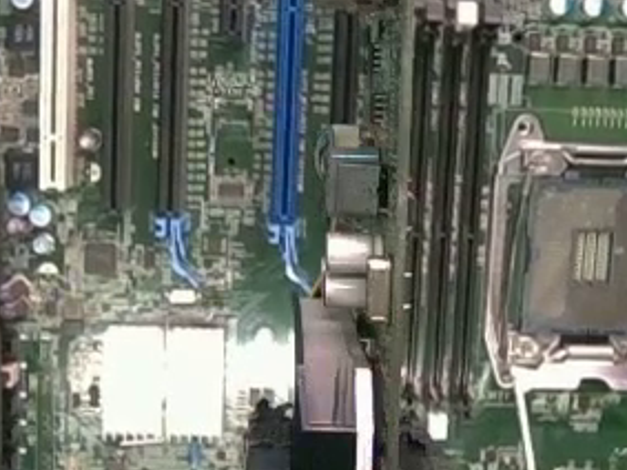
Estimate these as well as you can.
How far off is the CPU socket from whoever took this picture (cm)? Tell me briefly. 32.8 cm or so.
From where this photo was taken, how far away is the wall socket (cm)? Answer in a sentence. I can't answer that: there isn't a wall socket in the photo.
